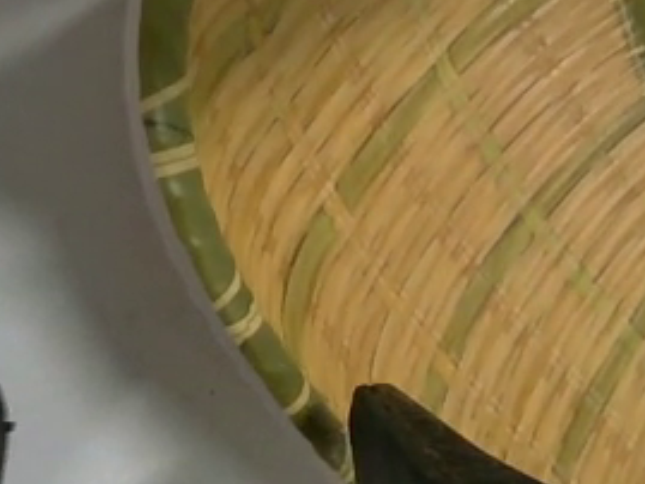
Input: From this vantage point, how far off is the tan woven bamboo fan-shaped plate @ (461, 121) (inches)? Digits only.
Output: 8.7
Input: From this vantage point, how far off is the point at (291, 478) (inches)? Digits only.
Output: 7.2
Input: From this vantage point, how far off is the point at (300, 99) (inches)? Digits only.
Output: 7.2
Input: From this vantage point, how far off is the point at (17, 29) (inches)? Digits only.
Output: 5.8
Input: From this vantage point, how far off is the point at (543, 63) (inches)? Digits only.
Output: 9.1
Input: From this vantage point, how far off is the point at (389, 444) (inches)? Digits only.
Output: 4.7
